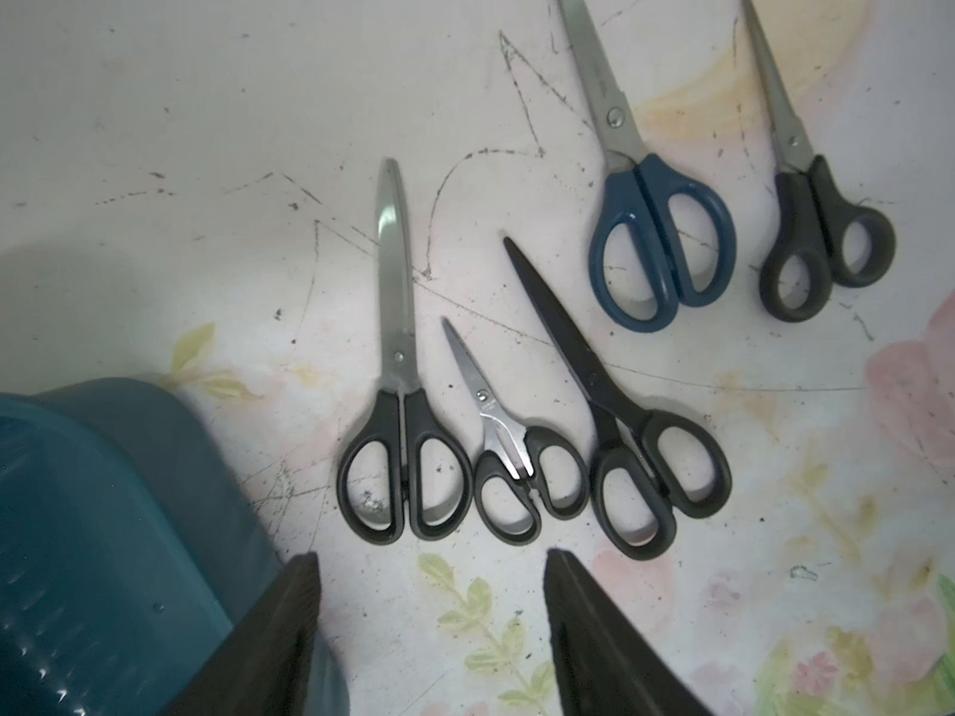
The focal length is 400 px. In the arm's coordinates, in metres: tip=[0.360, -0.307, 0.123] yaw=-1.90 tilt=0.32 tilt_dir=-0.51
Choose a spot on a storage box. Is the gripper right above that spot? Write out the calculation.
Storage box: pixel (157, 446)
Spot straight below the gripper: (420, 428)
Error right in the picture: about -0.100 m
Error up in the picture: about 0.008 m, ignoring height (the point only appears below the landing spot because of the viewpoint)
Picture right, in the arm's axes = (cos(yaw), sin(yaw)) = (cos(-1.90), sin(-1.90)) = (-0.323, -0.946)
Picture up, in the arm's axes = (-sin(yaw), cos(yaw)) = (0.946, -0.323)
Move = error right * picture right + error up * picture up = -0.100 * (-0.323, -0.946) + 0.008 * (0.946, -0.323) = (0.040, 0.092) m
Target = tip + move = (0.360, -0.307) + (0.040, 0.092) = (0.400, -0.215) m
Distance to move = sqrt(0.040^2 + 0.092^2) = 0.100 m
Lined up (within 0.02 m)? 0.100 >= 0.02, so no
